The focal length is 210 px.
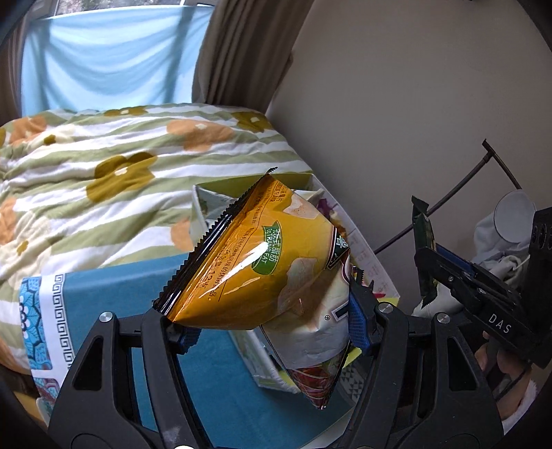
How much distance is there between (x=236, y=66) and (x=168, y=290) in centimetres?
132.2

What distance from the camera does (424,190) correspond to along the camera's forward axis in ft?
2.160

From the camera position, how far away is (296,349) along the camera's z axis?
0.077m

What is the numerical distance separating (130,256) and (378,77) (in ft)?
3.518

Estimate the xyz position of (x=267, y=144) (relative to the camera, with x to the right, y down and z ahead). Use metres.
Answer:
(-0.044, -0.315, 0.970)

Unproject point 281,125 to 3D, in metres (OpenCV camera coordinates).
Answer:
(0.030, -0.534, 1.257)

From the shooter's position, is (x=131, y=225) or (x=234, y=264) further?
(x=131, y=225)

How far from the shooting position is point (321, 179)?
3.534 ft

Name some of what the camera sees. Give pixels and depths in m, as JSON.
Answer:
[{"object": "beige wall", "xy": [397, 104], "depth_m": 0.670}, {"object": "orange chip bag", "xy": [262, 266], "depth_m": 0.069}, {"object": "snack box", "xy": [204, 207], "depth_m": 0.259}, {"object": "floral striped quilt", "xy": [104, 162], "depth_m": 0.547}]

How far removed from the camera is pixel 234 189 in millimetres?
331

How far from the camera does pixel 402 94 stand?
0.642 metres

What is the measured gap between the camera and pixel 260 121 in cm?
109.9

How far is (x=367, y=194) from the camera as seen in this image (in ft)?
2.875

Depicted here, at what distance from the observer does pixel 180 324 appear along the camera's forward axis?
6.3 centimetres

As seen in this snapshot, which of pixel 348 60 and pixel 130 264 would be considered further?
pixel 348 60

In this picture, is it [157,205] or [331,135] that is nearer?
[157,205]

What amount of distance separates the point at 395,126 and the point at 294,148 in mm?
618

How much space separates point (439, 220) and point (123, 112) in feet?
4.795
